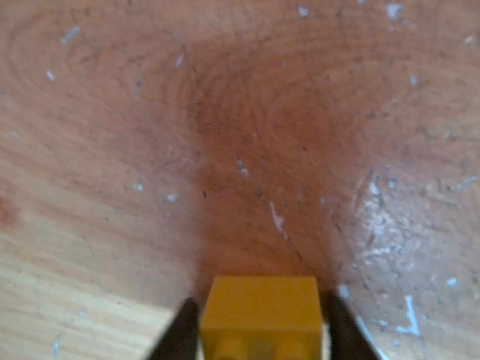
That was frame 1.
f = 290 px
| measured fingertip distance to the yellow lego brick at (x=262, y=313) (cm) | 2 |
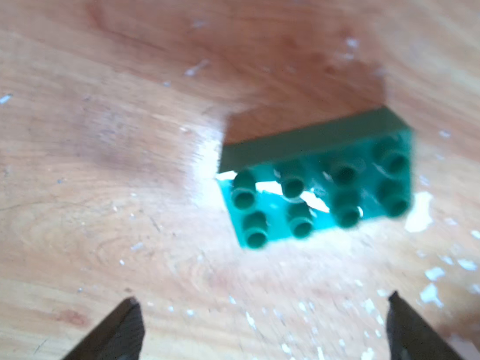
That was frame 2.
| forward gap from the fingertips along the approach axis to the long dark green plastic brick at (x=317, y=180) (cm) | 2 |
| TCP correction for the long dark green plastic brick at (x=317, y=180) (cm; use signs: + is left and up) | [-2, +3] |
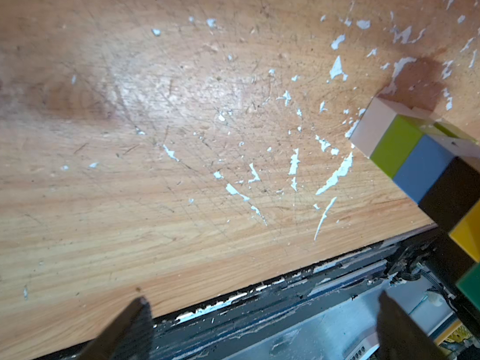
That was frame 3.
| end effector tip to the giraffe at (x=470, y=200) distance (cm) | 12 |
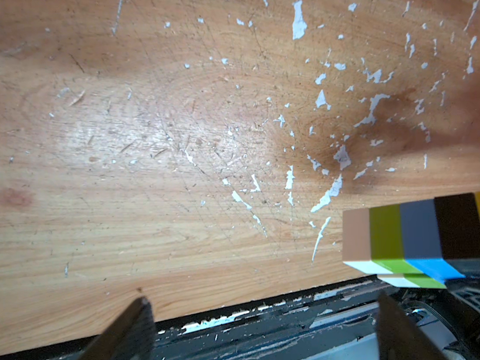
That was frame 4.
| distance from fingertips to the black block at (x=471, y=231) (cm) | 13 |
